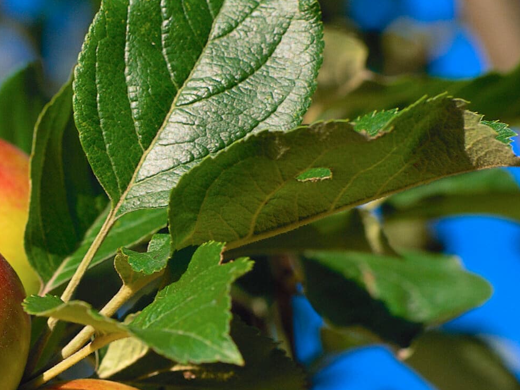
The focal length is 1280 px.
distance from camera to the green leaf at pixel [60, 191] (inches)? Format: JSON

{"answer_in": 13.6}

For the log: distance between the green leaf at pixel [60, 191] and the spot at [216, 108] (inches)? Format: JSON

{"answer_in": 2.3}

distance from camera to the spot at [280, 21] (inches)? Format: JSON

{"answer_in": 11.9}

